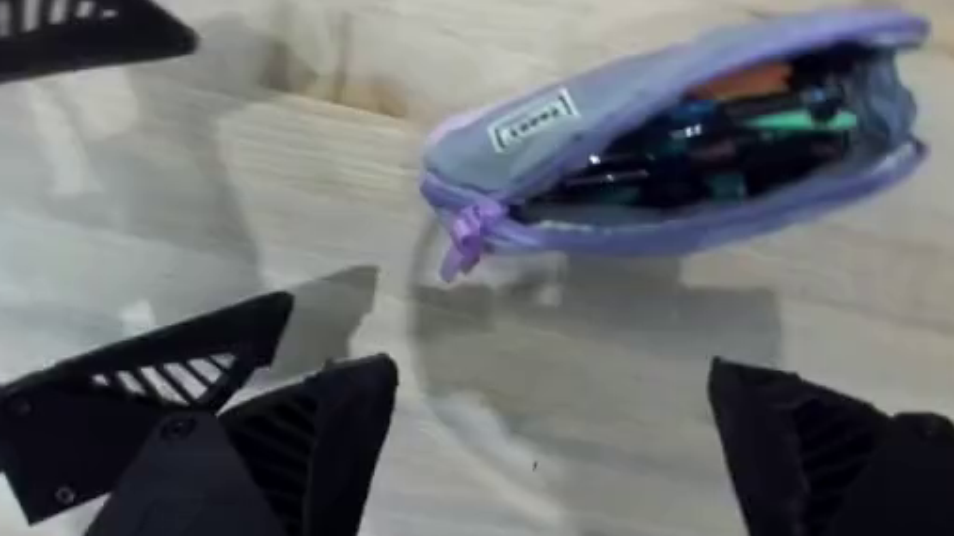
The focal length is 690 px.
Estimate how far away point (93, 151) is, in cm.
36.0
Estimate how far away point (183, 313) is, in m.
0.373
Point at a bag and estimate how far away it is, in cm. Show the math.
Location: (693, 134)
Edge pixels: (430, 203), (907, 93)
Size in pixels = √((907 − 430)² + (203 − 93)²) = 490 px
Physical size ≈ 21.4 cm
Depth = focal length × physical size ÷ size in pixels = 690 × 21.4 ÷ 490 = 30.1 cm
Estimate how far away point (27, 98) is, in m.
0.356
